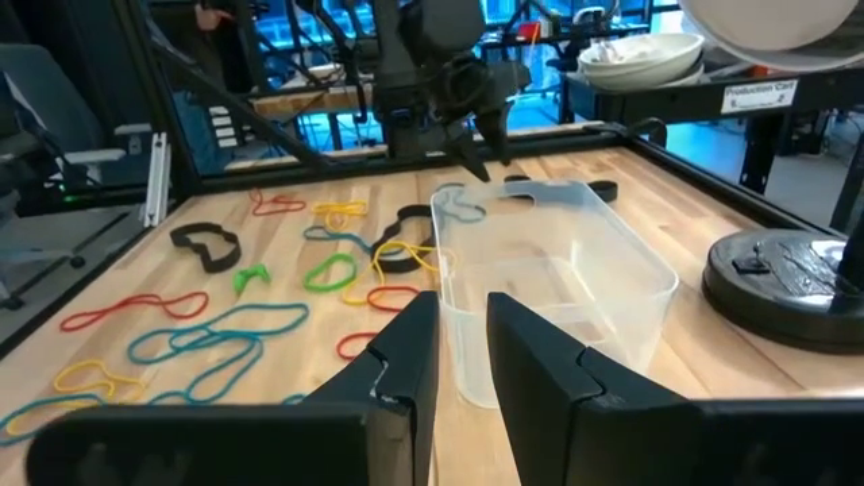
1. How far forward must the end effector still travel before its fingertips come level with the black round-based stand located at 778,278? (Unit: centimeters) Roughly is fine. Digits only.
19
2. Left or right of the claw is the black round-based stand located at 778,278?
right
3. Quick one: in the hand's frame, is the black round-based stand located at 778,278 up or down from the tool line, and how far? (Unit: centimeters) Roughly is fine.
8 down
